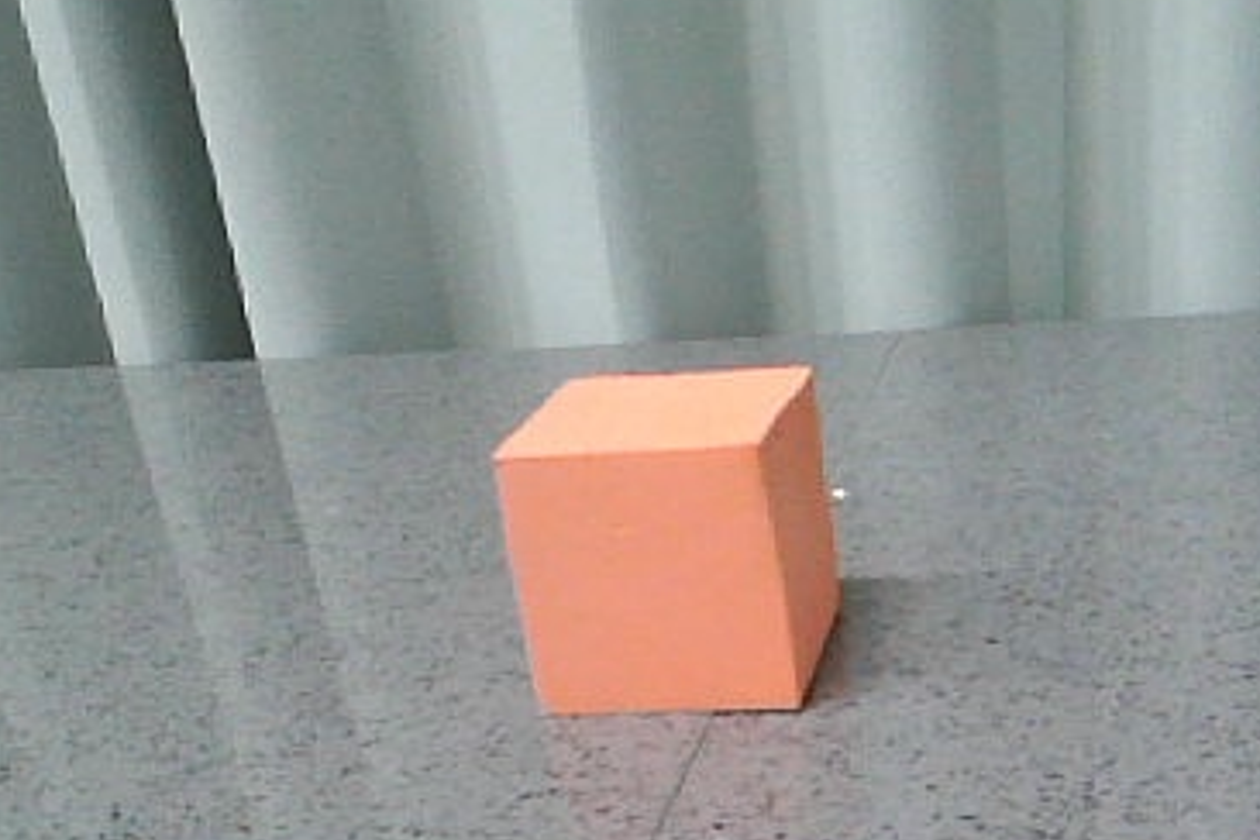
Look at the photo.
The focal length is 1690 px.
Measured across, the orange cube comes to 3 inches.
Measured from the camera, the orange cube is 14 inches away.
